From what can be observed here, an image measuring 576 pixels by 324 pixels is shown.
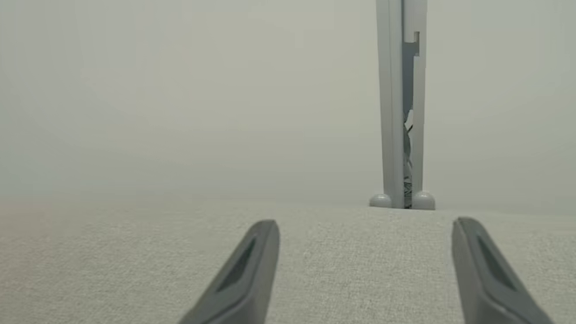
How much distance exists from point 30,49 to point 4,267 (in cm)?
56.5

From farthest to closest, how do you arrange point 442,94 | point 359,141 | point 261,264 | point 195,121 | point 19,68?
point 19,68, point 195,121, point 359,141, point 442,94, point 261,264

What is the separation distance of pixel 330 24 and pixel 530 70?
11.82 inches

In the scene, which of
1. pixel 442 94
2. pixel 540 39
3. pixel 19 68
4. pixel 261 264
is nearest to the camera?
pixel 261 264

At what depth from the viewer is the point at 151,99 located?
0.799 meters

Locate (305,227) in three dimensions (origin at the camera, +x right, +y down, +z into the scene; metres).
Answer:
(0.017, 0.062, 0.403)

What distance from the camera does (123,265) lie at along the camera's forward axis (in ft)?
1.221

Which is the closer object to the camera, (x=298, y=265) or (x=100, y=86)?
(x=298, y=265)

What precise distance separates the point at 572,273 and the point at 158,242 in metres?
0.348

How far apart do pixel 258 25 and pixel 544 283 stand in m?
0.553

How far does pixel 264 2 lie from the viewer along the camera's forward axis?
0.674m

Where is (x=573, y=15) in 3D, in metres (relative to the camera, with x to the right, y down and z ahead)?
(0.384, -0.201, 0.538)

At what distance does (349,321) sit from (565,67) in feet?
1.695

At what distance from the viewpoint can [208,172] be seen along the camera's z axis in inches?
32.23

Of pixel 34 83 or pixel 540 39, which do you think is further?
pixel 34 83

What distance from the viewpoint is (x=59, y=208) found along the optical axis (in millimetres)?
527

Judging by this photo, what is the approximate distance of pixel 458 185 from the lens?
683 mm

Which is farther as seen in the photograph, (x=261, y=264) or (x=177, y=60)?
(x=177, y=60)

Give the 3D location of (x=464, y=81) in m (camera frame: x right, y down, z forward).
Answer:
(0.264, -0.122, 0.622)

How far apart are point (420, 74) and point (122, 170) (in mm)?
583

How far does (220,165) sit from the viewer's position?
2.638ft

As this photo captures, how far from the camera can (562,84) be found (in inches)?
22.46

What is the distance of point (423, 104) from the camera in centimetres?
65.8
